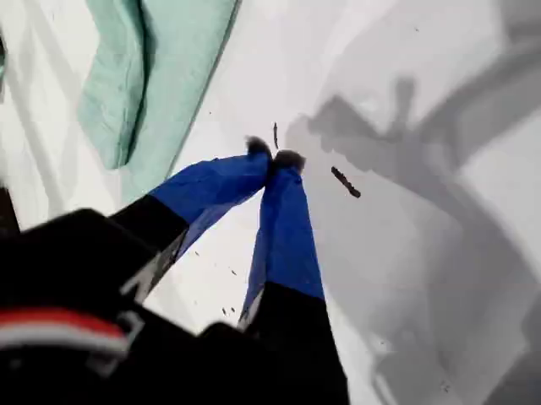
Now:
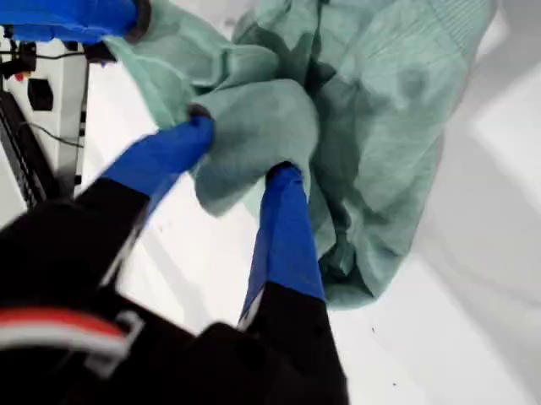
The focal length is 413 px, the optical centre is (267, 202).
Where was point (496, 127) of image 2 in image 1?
out of view
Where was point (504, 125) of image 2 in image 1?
out of view
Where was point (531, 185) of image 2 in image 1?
out of view
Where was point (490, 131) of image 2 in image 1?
out of view
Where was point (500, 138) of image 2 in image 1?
out of view
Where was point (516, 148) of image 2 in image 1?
out of view
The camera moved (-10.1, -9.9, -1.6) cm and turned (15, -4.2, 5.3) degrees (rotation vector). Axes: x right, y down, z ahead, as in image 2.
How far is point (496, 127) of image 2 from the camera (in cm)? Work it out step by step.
Same point in image 1: out of view, so can't triangulate
Estimated depth ~ 19.3 cm
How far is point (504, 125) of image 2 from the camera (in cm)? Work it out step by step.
Same point in image 1: out of view, so can't triangulate
Estimated depth ~ 19.0 cm
